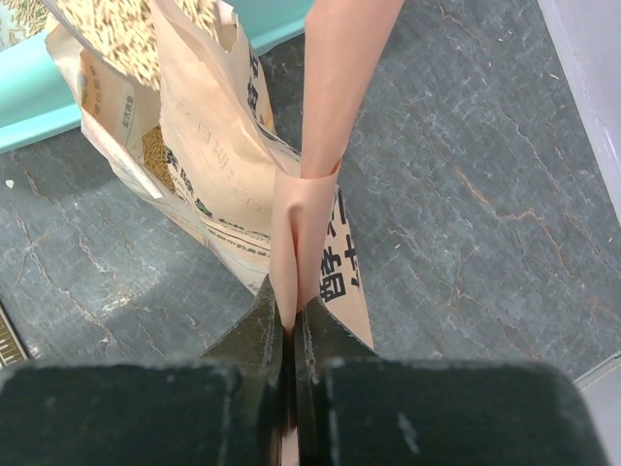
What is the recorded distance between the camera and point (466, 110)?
445mm

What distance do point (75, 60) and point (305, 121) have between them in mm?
187

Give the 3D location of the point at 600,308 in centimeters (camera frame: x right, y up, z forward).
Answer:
(34.2, -8.9, 50.3)

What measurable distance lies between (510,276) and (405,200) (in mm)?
153

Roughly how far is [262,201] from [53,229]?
29.9 centimetres

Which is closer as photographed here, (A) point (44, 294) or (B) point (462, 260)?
(A) point (44, 294)

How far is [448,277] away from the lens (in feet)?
1.482

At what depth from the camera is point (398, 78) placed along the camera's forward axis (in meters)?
0.425

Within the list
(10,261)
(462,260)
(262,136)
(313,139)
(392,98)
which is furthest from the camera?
(462,260)

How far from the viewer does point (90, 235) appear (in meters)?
0.364

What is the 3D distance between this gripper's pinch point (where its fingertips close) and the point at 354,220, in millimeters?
279

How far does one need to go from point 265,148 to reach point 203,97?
0.024 meters

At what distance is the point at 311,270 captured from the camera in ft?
0.328

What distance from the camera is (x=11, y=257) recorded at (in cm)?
35.0

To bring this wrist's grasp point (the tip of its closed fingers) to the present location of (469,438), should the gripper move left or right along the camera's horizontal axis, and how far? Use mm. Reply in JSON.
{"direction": "right", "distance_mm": 19}

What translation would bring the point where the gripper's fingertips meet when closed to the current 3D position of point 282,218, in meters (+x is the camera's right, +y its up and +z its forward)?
(0.002, 0.021, -0.061)

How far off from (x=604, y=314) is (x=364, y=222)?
32.3 centimetres

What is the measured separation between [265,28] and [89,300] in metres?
0.274

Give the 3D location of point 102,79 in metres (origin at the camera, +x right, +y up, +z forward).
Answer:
(-0.108, 0.080, 0.211)

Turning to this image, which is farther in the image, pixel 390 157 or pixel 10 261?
pixel 390 157

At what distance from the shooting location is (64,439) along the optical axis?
3.0 centimetres

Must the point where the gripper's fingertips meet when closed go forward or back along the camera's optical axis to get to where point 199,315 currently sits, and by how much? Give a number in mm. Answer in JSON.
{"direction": "forward", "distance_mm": 242}

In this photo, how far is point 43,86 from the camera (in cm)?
24.8

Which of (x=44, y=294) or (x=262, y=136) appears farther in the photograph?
(x=44, y=294)

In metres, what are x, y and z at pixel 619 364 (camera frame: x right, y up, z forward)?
(0.390, -0.166, 0.538)

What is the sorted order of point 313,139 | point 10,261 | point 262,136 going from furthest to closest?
1. point 10,261
2. point 262,136
3. point 313,139

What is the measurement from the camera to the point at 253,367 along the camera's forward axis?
0.072 meters
